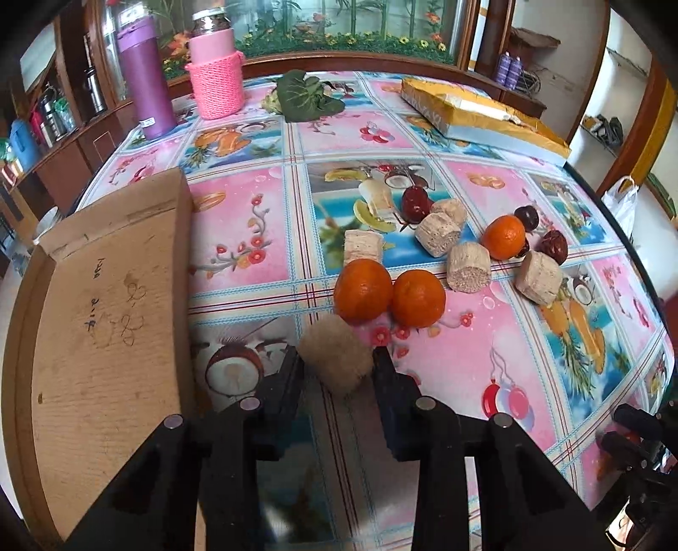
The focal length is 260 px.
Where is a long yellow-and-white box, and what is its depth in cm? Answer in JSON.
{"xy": [479, 117], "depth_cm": 24.4}
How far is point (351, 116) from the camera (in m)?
0.301
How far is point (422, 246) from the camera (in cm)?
17.8
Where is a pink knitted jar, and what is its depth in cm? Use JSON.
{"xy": [216, 76], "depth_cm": 24.9}
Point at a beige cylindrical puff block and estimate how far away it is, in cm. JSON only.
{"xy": [335, 360], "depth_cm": 10.4}
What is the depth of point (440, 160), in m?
0.245
